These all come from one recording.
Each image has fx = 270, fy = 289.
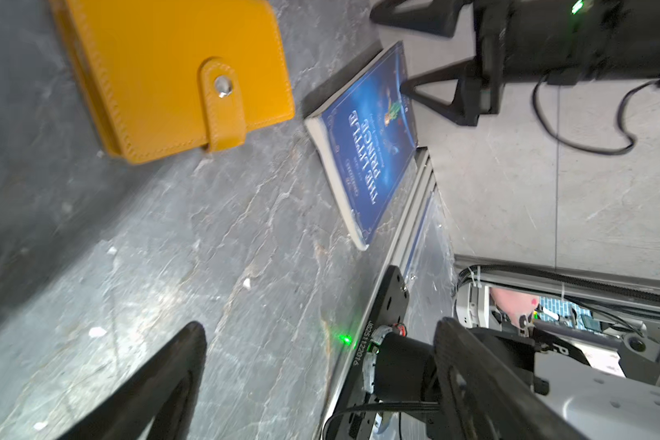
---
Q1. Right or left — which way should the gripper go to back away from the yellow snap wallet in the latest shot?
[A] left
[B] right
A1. B

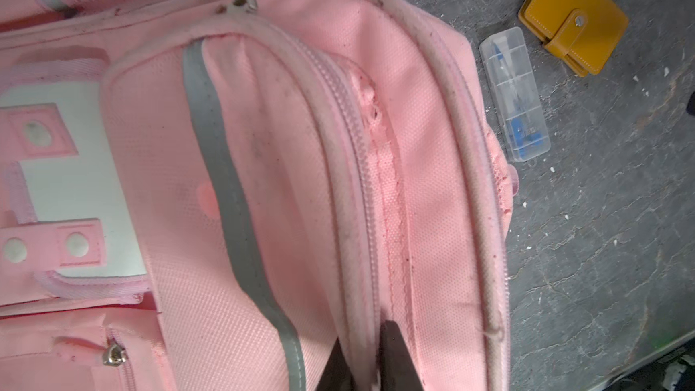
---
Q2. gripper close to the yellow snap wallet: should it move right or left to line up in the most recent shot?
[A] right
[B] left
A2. A

